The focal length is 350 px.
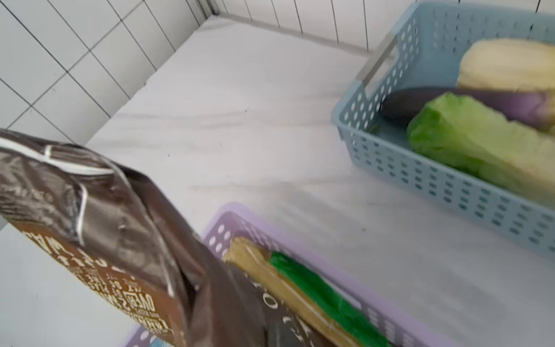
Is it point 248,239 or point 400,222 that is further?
point 400,222

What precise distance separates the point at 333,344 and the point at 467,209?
19.2 centimetres

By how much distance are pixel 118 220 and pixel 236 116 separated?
464 mm

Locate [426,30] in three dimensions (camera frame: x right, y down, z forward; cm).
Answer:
(20.4, -18.5, 47.8)

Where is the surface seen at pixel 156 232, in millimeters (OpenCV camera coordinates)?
(-34, 15, 97)

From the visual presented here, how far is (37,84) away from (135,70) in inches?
7.32

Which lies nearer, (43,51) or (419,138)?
(419,138)

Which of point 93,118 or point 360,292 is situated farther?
point 93,118

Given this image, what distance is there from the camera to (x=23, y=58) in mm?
560

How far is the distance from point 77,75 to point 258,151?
1.323ft

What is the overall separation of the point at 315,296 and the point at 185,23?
2.166ft

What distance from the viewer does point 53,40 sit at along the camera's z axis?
583mm

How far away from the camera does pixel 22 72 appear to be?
56.7 cm

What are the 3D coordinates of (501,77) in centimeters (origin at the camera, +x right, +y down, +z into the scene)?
(23.2, -9.4, 36.9)

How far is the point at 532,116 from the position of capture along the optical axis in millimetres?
336

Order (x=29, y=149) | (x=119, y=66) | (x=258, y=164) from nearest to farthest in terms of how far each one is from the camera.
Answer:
1. (x=29, y=149)
2. (x=258, y=164)
3. (x=119, y=66)

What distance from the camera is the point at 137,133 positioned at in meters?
0.612

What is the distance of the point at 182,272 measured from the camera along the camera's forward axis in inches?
3.73

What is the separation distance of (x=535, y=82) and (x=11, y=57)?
0.727 metres

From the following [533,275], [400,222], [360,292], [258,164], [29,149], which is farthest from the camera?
[258,164]

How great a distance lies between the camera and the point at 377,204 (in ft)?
1.359

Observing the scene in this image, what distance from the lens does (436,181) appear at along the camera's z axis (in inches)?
14.19

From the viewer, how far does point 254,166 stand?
1.617 ft
